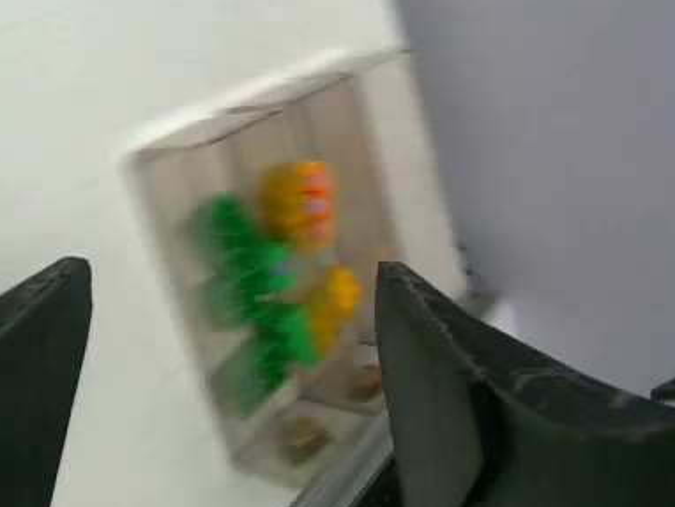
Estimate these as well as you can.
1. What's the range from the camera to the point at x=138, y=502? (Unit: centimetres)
The camera is 42.0 centimetres from the point at x=138, y=502.
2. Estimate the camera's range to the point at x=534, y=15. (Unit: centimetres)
Roughly 61.8 centimetres from the viewpoint.
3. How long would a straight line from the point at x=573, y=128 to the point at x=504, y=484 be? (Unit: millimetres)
Somewhere around 631 millimetres.
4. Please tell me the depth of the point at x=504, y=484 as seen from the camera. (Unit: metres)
About 0.075 metres from the camera.
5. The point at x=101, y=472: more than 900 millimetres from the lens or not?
No.
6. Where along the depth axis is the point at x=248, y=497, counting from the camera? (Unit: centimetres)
49.5 centimetres or so.
